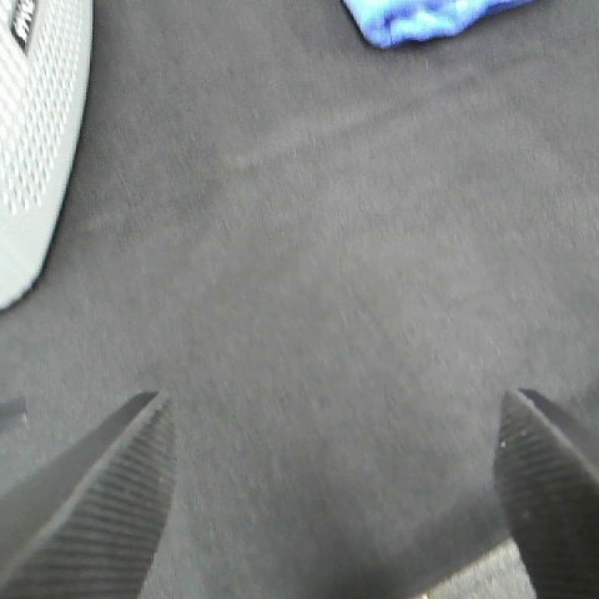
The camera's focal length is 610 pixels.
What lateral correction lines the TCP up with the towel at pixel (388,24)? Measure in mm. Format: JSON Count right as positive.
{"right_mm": 47}

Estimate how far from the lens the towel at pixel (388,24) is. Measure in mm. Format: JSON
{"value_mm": 475}

